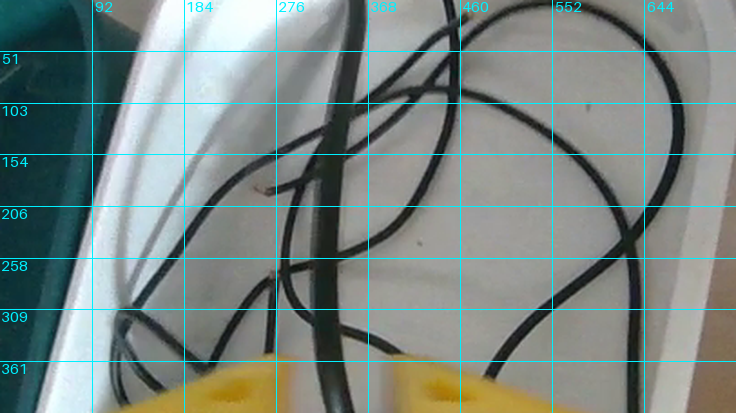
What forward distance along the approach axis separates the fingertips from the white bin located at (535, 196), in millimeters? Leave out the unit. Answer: 112
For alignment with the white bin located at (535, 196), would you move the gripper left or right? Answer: right
